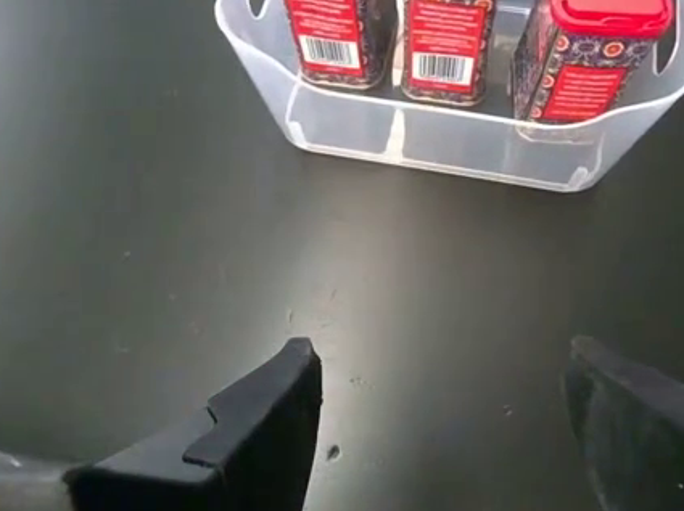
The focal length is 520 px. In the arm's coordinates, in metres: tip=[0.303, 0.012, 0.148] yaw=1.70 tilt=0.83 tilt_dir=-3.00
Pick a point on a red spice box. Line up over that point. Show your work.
Red spice box: pixel (601, 20)
Where the gripper would land: (423, 459)
Gap right in the picture ≈ 0.072 m
Gap up in the picture ≈ 0.151 m
Picture right, in the arm's axes = (cos(yaw), sin(yaw)) = (cos(1.70), sin(1.70)) = (-0.129, 0.992)
Picture up, in the arm's axes = (-sin(yaw), cos(yaw)) = (-0.992, -0.129)
Move = gap right × picture right + gap up × picture up = 0.072 × (-0.129, 0.992) + 0.151 × (-0.992, -0.129) = (-0.159, 0.052) m
Goal = tip + move = (0.303, 0.012) + (-0.159, 0.052) = (0.144, 0.064) m
Length of the move = √((-0.159)² + 0.052²) = 0.167 m
Already lined up (within 0.02 m)? 0.167 ≥ 0.02, so no
